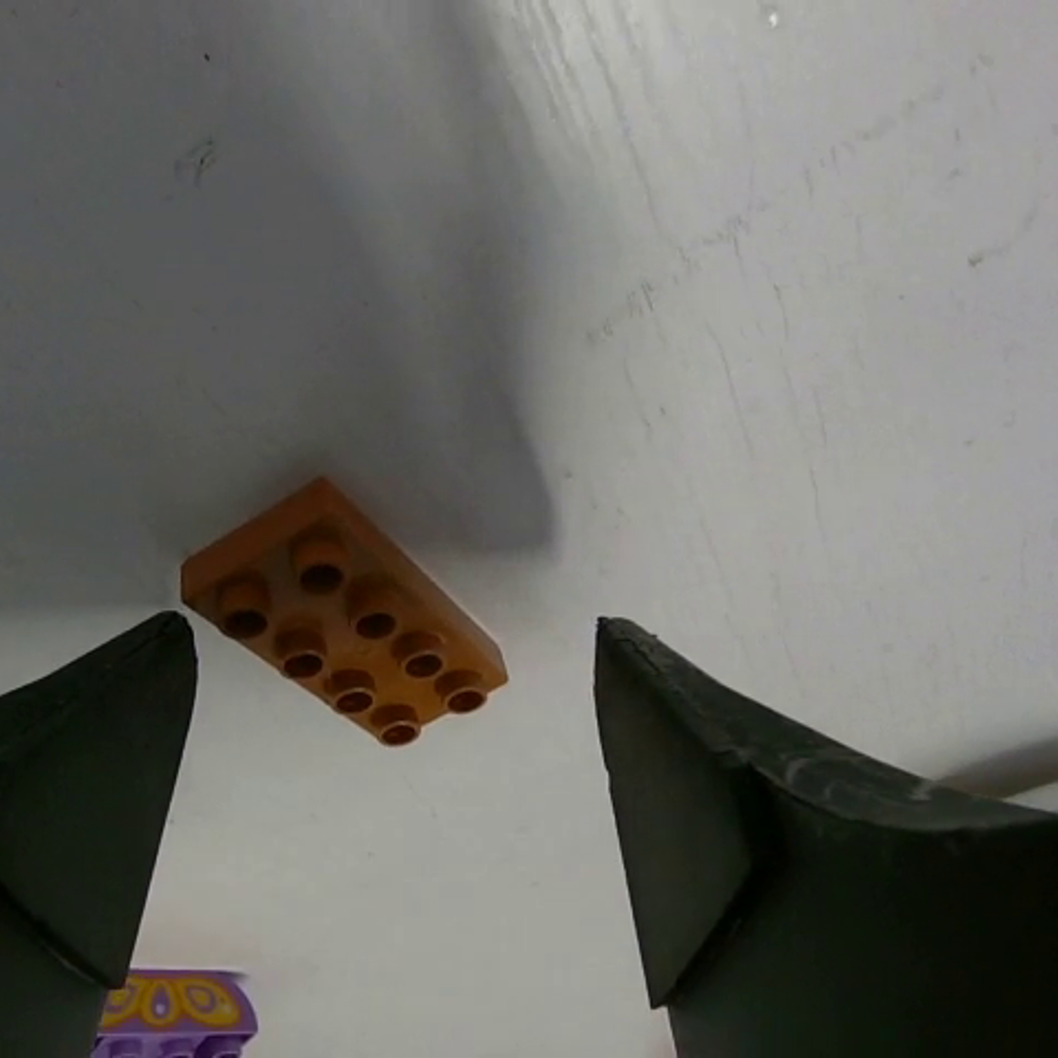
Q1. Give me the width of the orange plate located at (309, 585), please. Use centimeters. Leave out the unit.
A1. 3.2

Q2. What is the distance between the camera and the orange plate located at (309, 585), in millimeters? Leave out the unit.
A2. 145

